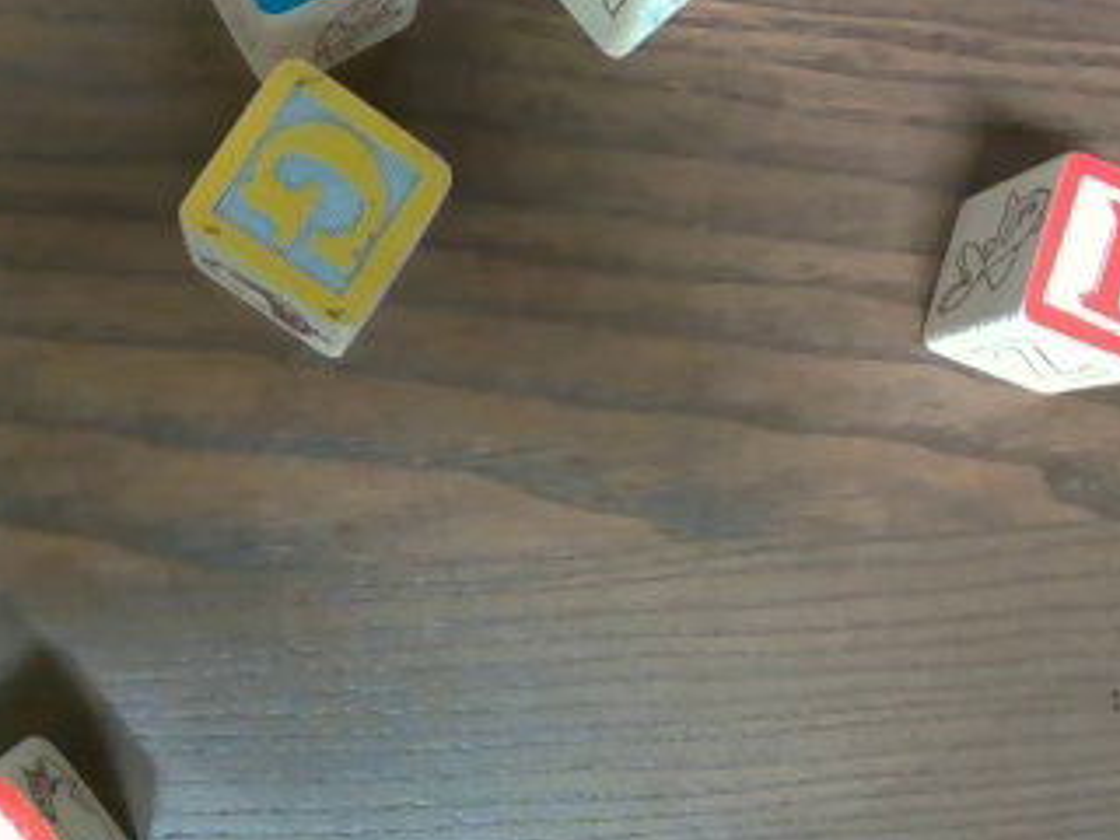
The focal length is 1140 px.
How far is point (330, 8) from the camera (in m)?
0.17
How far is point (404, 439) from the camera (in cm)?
20.0
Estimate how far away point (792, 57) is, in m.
0.21
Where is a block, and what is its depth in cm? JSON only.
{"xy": [1079, 243], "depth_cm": 18.8}
